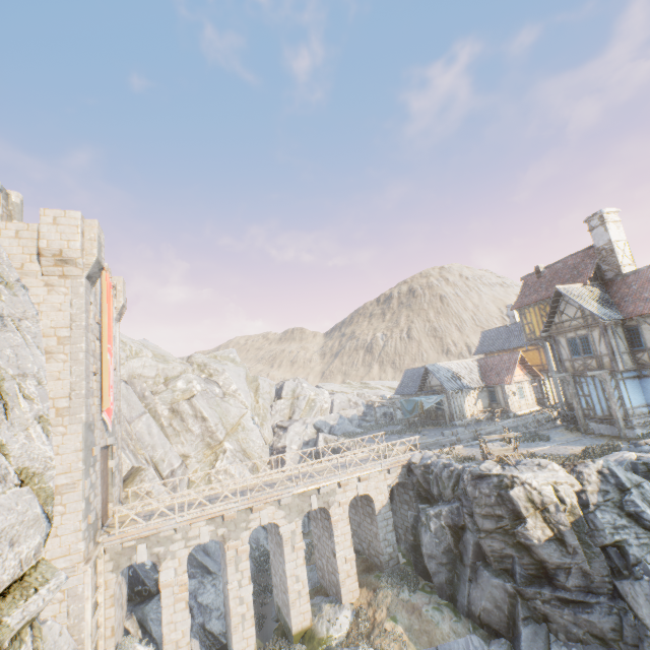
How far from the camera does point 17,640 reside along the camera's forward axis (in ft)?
20.1

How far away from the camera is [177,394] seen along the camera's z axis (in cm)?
3294

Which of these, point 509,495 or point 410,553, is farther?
point 410,553

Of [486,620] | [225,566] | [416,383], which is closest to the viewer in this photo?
[486,620]

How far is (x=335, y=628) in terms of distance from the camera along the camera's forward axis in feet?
55.8

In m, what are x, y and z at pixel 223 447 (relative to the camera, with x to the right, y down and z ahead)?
(-10.05, 12.17, 32.31)

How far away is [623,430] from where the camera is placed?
1948 cm

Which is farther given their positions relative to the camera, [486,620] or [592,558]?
[486,620]

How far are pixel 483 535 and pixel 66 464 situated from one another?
18860mm

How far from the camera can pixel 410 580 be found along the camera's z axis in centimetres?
1886

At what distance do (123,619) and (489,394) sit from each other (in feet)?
112

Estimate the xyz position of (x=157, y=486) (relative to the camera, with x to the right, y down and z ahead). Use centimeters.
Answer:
(-1259, 1221, 2450)

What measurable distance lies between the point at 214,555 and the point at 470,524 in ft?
60.3

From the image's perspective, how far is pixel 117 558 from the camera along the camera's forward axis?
14969mm

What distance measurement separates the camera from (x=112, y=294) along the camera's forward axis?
2059 cm

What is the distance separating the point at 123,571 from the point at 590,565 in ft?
71.4

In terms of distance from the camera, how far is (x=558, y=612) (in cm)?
1331

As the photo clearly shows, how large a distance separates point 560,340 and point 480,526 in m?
14.8

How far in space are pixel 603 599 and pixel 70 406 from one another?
2270 centimetres

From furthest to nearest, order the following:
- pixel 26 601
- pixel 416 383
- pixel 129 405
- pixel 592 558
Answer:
pixel 416 383, pixel 129 405, pixel 592 558, pixel 26 601

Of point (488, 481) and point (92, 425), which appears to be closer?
point (92, 425)

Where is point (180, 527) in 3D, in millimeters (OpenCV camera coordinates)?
(-7111, 9956, 15969)

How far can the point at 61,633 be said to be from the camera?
1113cm
